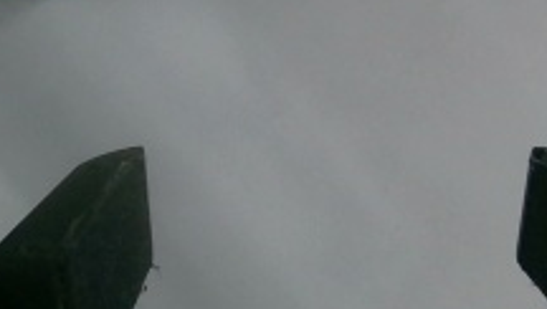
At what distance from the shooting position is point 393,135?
7.04 inches

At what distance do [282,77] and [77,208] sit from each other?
0.11m

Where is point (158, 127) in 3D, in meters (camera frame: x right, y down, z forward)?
(-0.036, -0.008, 0.173)

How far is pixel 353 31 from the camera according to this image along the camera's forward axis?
0.17 metres

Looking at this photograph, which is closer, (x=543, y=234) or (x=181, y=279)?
(x=543, y=234)

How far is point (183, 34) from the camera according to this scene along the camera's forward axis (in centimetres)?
17.0

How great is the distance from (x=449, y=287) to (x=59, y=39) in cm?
14.9

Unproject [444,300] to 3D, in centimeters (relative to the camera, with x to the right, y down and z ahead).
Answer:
(5.8, 5.0, 18.6)

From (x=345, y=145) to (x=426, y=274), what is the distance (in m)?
0.05

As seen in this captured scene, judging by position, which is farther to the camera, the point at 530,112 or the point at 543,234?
the point at 530,112

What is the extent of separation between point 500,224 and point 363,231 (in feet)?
0.16

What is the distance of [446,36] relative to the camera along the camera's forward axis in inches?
6.97

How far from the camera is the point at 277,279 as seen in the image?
180 millimetres

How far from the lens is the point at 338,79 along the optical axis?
0.18 meters

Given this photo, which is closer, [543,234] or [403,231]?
[543,234]

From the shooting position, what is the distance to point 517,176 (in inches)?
7.23

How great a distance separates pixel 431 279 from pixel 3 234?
0.14 meters

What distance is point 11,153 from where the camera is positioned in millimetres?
170

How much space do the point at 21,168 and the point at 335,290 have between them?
10.6cm

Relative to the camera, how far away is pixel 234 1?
17.1cm

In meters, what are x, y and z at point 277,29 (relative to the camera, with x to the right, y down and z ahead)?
(0.001, -0.039, 0.172)
